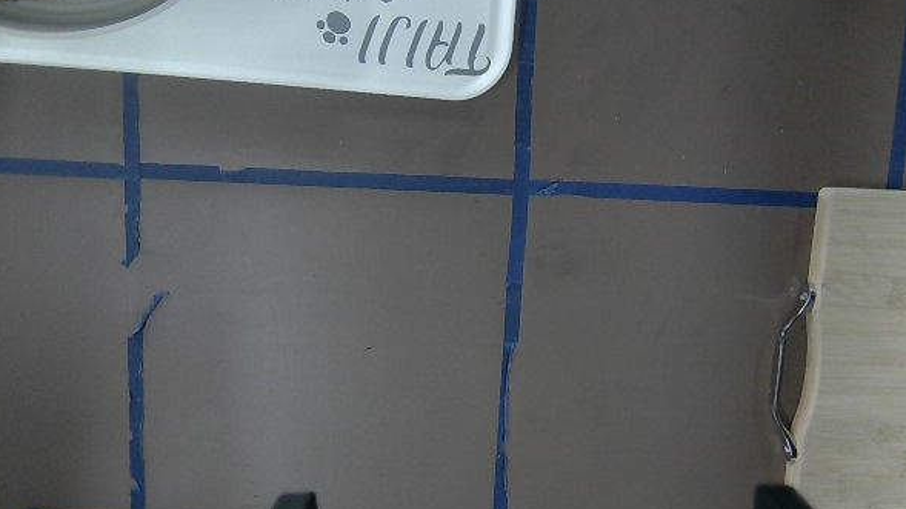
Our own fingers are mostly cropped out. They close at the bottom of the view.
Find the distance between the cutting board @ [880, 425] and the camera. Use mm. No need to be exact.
459 millimeters.
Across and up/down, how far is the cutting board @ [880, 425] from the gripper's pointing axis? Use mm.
246 millimeters to the right, then 89 millimeters down.
